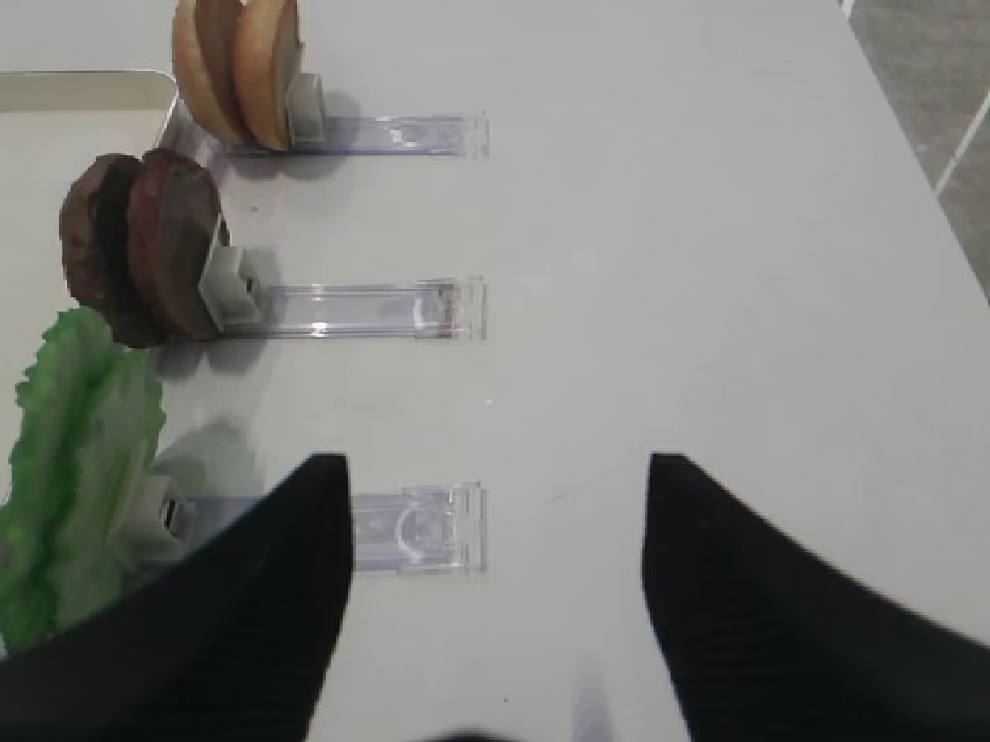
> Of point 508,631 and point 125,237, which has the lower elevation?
point 508,631
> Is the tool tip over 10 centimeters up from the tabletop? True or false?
true
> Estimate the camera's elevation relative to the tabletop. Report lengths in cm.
31.7 centimeters
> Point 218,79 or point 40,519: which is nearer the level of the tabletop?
point 218,79
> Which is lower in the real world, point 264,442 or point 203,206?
point 264,442
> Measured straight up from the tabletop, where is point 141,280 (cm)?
7.1 centimeters
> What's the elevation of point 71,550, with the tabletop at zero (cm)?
8.4 centimeters
